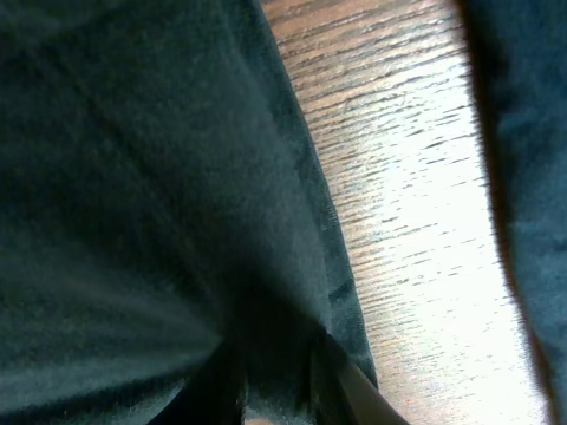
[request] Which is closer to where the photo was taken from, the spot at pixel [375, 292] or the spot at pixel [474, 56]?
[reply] spot at pixel [474, 56]
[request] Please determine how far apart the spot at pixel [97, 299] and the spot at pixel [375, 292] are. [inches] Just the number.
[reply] 2.5
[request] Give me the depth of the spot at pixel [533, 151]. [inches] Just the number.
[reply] 2.7
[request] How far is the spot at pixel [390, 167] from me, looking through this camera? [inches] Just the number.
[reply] 2.8
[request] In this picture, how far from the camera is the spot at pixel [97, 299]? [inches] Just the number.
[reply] 3.2
